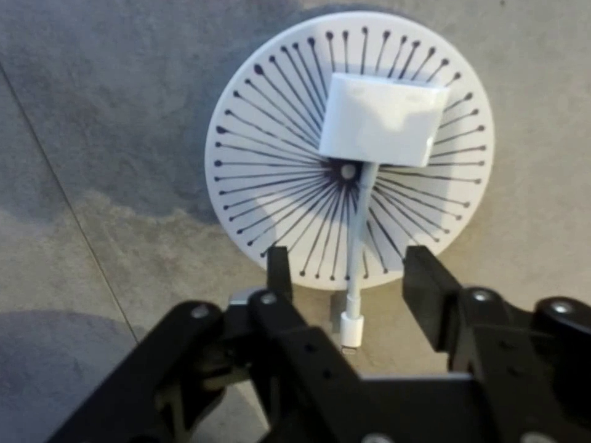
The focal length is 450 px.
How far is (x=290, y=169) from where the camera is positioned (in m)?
0.163

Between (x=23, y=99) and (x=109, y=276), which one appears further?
(x=109, y=276)

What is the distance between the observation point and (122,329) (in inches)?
7.93

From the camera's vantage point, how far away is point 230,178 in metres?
0.164

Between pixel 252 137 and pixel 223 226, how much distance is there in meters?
0.036

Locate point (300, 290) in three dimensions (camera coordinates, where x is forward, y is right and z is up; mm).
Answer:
(195, 2, -30)

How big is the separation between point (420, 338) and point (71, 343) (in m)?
0.161

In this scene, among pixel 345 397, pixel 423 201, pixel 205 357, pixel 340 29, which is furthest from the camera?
pixel 423 201

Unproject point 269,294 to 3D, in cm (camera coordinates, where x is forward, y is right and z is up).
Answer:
(12.6, -0.7, -2.0)

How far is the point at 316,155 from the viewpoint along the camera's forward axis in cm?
16.1

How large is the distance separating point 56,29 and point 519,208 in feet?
0.594

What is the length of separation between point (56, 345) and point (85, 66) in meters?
0.129

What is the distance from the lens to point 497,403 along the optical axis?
80mm

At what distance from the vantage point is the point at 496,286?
0.650 ft

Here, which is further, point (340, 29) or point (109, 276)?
point (109, 276)

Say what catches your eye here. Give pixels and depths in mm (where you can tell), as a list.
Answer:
- cord (363, 210)
- patterned round disc (269, 165): 162 mm

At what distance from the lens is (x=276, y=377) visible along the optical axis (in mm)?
102

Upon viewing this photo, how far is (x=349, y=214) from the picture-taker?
0.562ft
